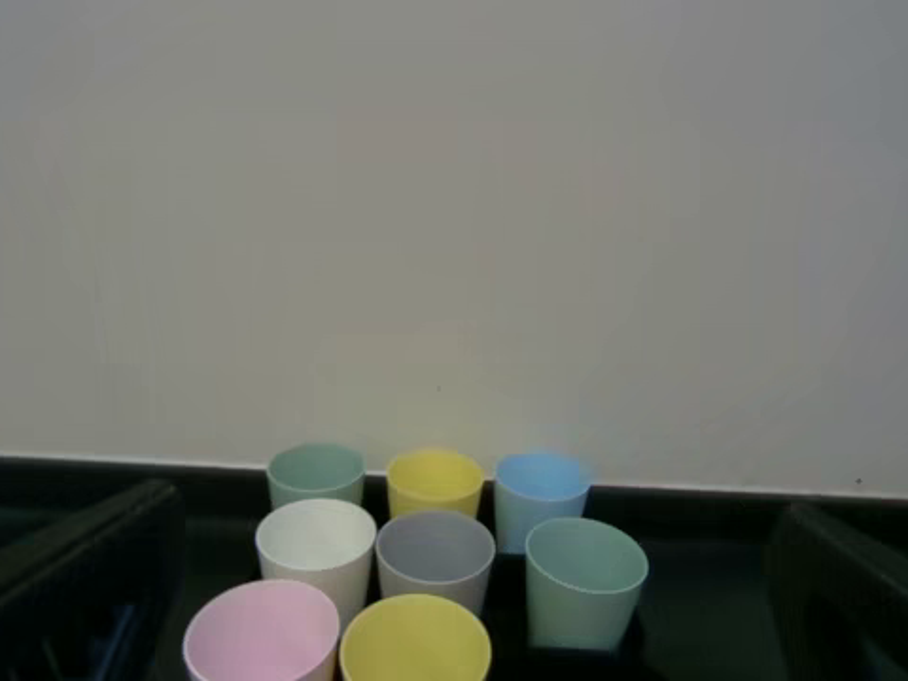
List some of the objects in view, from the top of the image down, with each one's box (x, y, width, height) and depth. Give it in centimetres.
- green cup: [267, 445, 98, 64]; 49.6 cm
- yellow cup: [388, 448, 96, 70]; 49.2 cm
- blue cup: [494, 452, 98, 102]; 50.5 cm
- white cup: [255, 499, 121, 131]; 41.2 cm
- gray cup: [376, 511, 120, 104]; 41.1 cm
- blue cup: [526, 518, 123, 133]; 41.3 cm
- pink cup: [183, 579, 157, 102]; 33.6 cm
- yellow cup: [339, 594, 153, 87]; 33.3 cm

